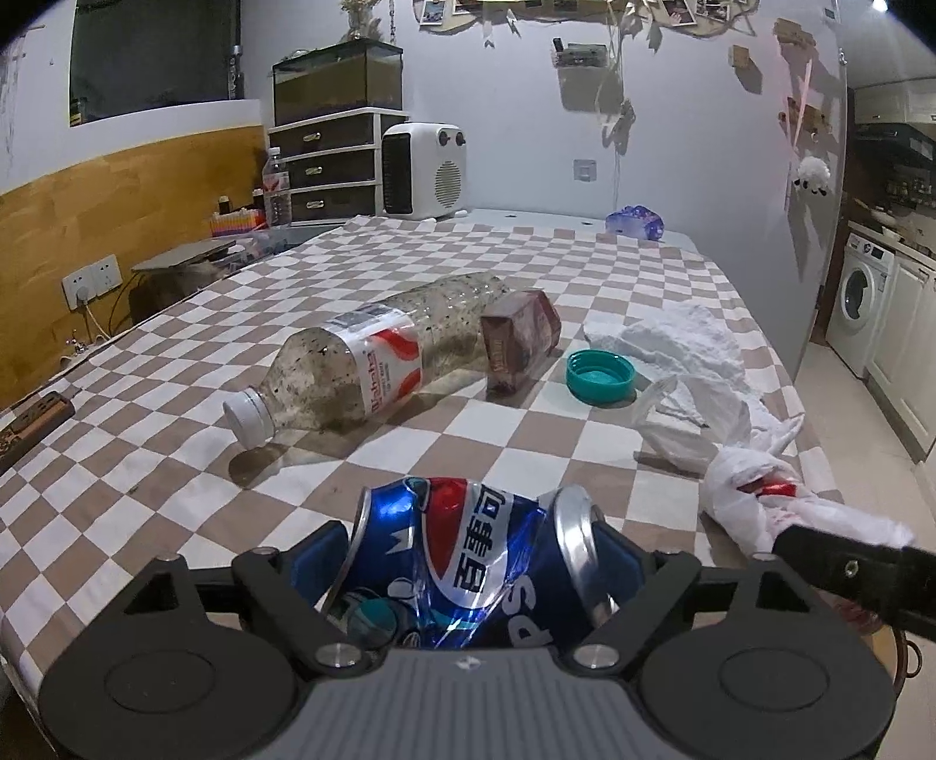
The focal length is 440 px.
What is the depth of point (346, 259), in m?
0.63
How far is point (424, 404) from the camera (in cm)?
29.1
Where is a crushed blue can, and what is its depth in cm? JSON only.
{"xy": [450, 563], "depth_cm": 12.3}
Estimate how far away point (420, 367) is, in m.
0.28
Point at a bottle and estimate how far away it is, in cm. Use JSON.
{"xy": [343, 370], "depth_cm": 23.8}
